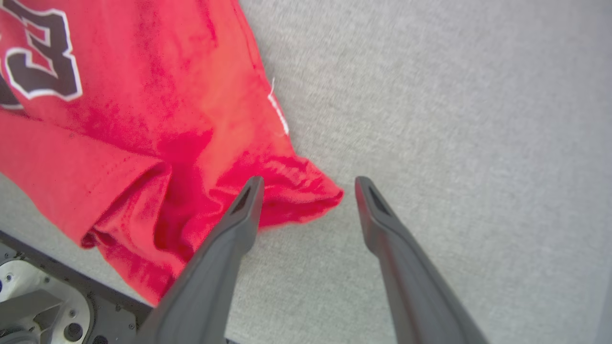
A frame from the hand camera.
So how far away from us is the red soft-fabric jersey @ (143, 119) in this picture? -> 14.0 cm
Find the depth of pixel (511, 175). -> 16.2 cm
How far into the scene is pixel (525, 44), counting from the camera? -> 17.9 cm
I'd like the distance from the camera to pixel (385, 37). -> 16.4 cm
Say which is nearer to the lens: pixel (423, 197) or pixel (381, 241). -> Pixel (381, 241)
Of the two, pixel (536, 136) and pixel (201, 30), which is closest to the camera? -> Pixel (201, 30)
